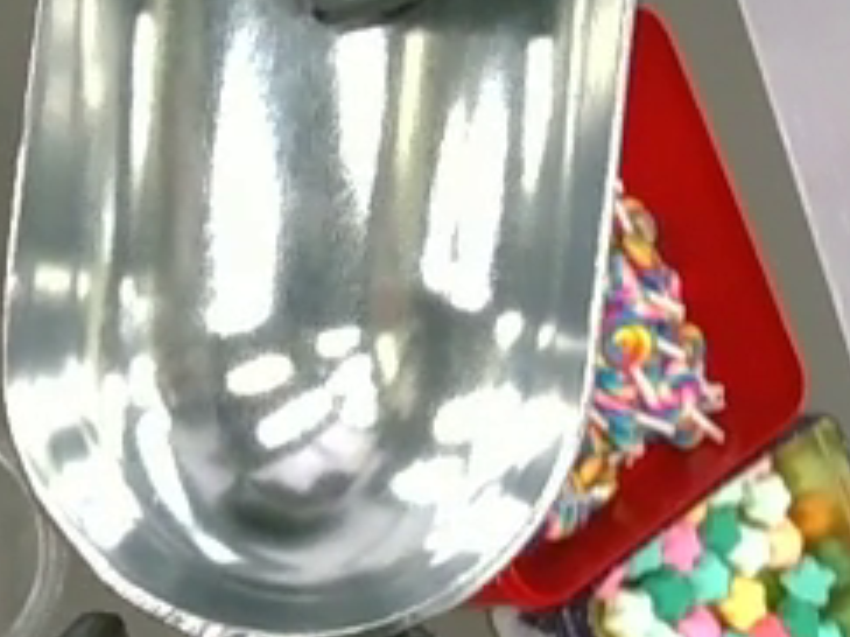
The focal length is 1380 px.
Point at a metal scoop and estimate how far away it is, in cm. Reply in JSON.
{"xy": [306, 253], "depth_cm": 16.0}
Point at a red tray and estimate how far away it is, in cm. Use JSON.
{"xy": [673, 166], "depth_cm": 57.0}
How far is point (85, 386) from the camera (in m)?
0.160
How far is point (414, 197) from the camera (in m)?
0.159
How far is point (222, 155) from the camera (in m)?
0.162
